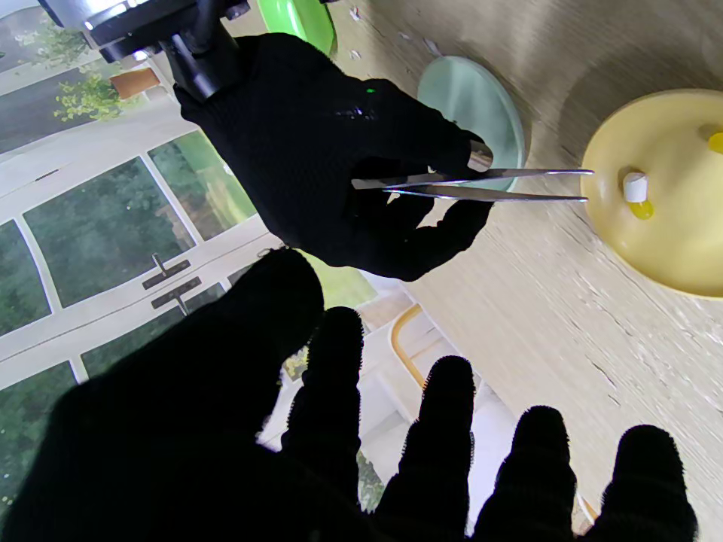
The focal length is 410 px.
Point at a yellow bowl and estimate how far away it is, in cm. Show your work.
Position in the image: (706, 191)
Endpoints: (706, 89), (706, 298)
Apparent size = 298 - 89 = 209 px
Physical size: about 9.0 cm
Distance = focal length * physical size / apparent size = 410 * 9.0 / 209 = 17.7 cm
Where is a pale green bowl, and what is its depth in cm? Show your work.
Position in the image: (477, 105)
Endpoints: (430, 64), (526, 151)
Apparent size = sqrt((526 - 430)^2 + (151 - 64)^2) = 130 px
Physical size: about 8.2 cm
Distance = focal length * physical size / apparent size = 410 * 8.2 / 130 = 25.9 cm
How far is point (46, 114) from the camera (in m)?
0.76
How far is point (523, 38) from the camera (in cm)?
20.4
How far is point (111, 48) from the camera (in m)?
0.14
